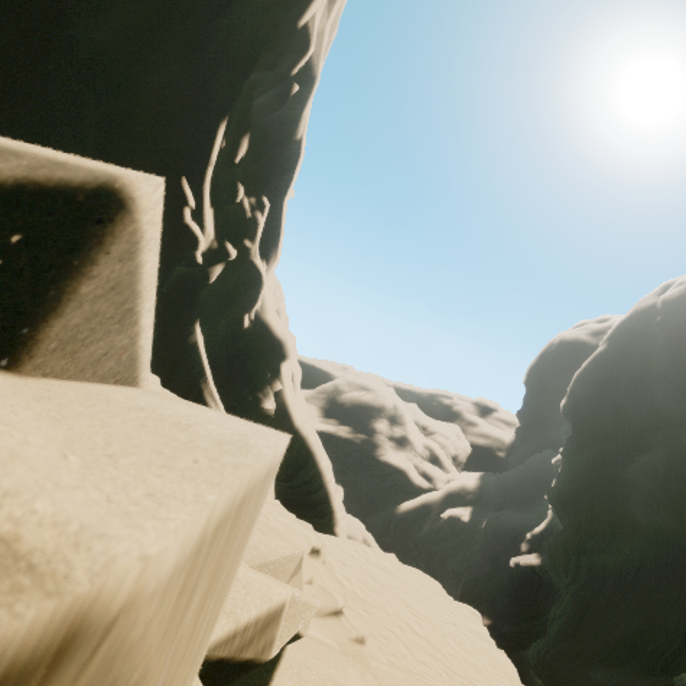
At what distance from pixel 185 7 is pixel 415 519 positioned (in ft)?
239

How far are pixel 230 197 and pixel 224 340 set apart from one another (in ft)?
23.7

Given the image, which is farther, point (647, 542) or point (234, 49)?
point (647, 542)

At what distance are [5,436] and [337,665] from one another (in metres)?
3.81

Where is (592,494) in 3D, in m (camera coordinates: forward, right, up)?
(34.82, 19.38, -11.58)

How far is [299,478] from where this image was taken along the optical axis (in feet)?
89.9

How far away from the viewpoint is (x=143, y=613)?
32 centimetres

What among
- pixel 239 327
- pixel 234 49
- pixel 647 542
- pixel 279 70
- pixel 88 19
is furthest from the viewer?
pixel 647 542

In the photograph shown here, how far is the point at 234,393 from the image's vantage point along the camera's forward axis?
21693 millimetres

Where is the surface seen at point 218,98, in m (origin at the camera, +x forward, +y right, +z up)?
(12.88, -3.43, 6.89)

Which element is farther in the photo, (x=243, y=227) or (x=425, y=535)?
(x=425, y=535)

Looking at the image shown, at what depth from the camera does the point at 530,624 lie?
135 ft

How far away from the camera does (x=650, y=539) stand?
93.7 ft

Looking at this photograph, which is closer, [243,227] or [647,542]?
[243,227]

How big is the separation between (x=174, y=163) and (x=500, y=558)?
52.0 metres

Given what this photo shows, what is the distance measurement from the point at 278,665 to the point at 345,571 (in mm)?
13335

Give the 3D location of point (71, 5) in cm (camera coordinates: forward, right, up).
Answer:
(927, -534, 674)

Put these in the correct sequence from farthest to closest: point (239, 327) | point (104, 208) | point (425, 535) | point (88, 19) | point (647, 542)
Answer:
point (425, 535)
point (647, 542)
point (239, 327)
point (88, 19)
point (104, 208)

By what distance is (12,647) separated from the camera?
0.80 ft

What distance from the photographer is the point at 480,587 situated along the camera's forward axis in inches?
1947

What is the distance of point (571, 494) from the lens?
36798 millimetres

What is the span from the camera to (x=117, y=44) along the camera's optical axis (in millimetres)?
10785

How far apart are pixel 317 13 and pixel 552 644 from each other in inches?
1445
